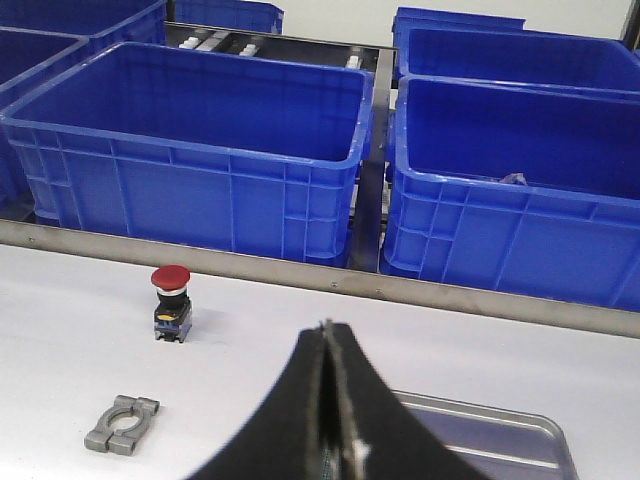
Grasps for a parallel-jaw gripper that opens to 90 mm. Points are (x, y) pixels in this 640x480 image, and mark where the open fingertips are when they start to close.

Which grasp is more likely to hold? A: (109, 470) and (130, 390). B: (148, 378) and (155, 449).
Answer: A

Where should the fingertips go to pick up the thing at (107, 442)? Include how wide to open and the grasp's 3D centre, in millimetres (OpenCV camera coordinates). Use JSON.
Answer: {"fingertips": [[89, 420], [159, 434]], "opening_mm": 63, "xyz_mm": [-164, 170, 424]}

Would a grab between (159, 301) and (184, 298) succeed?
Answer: No

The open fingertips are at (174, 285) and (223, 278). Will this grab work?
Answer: No

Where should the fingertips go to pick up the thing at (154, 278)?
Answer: [[142, 303], [201, 296]]

